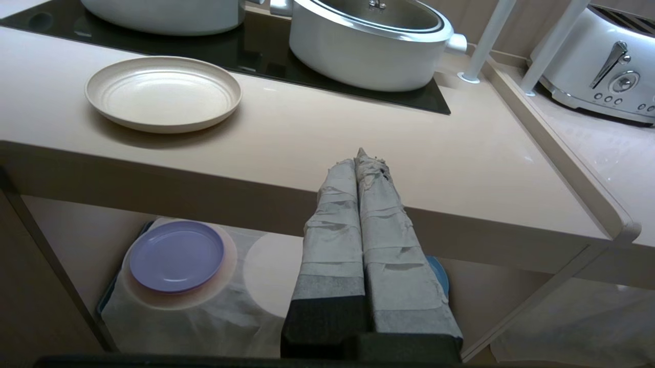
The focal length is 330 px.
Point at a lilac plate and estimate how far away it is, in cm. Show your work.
Position in the image: (176, 255)
Opposite edges: (130, 257), (222, 257)
Apparent size = 222 − 130 = 92 px
Actual size ≈ 19.2 cm
Distance = focal length × actual size ÷ apparent size = 330 × 19.2 ÷ 92 = 68.9 cm
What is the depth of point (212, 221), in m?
0.43
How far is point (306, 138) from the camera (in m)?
0.47
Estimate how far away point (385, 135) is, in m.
0.52
